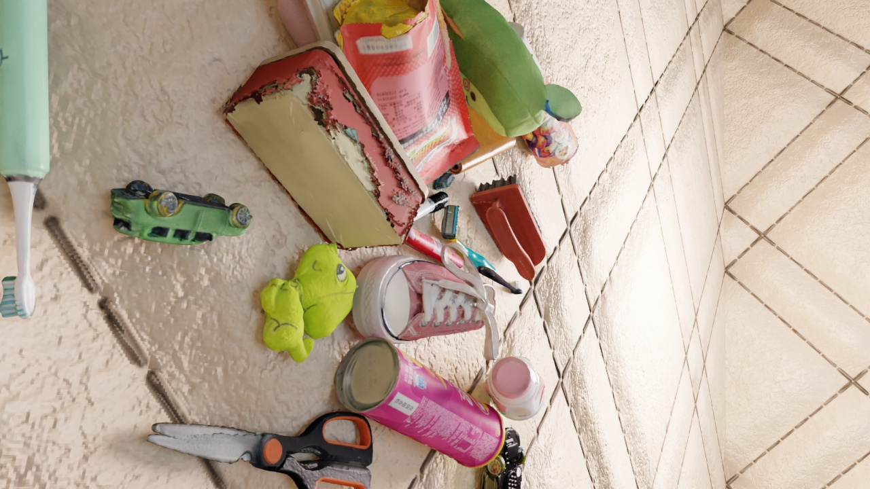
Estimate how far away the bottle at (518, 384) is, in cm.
70.8
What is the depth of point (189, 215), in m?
0.398
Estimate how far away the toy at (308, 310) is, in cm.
51.9
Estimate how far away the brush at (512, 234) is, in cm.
80.2
